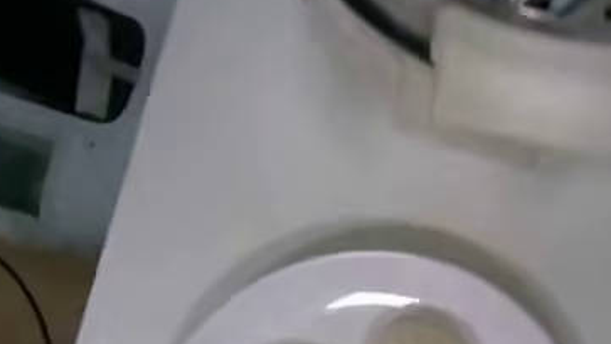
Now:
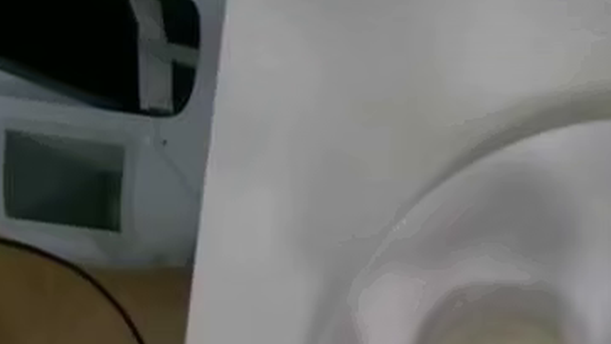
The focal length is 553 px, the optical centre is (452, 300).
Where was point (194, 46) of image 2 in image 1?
[135, 66]
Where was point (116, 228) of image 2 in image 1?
[35, 211]
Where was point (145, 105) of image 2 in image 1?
[80, 108]
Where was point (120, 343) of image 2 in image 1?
[20, 313]
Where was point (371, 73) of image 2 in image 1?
[238, 184]
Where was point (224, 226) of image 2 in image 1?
[117, 273]
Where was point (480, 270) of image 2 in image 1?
[290, 331]
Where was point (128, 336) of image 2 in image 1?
[30, 308]
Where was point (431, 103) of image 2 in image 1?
[278, 212]
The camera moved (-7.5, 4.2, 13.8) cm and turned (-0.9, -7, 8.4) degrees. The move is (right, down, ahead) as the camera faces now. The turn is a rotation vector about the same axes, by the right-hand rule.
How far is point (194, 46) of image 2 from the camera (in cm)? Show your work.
Same point in image 1: (135, 66)
Lens distortion: small
With the camera's turn undone = (135, 66) rotated by (0.9, 7, -8.4) degrees = (189, 112)
Shift in y = 112 - 46 = 66 px
Pixels from centre = 112 - 300 = -188 px
Depth = (focal length × move down - pixels from centre × move ahead) / shift = (553 × 4.2 - (-188) × 13.8) / 66 = (2322.6 - (-2594.4)) / 66 = 4917 / 66 = 74.5 cm
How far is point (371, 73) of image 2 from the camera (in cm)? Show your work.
Same point in image 1: (238, 184)
Lens distortion: small
With the camera's turn undone = (238, 184) rotated by (0.9, 7, -8.4) degrees = (297, 206)
Shift in y = 206 - 73 = 133 px
Pixels from centre = 206 - 300 = -94 px
Depth = (focal length × move down - pixels from centre × move ahead) / shift = (553 × 4.2 - (-94) × 13.8) / 133 = (2322.6 - (-1297.2)) / 133 = 3619.8 / 133 = 27.2 cm
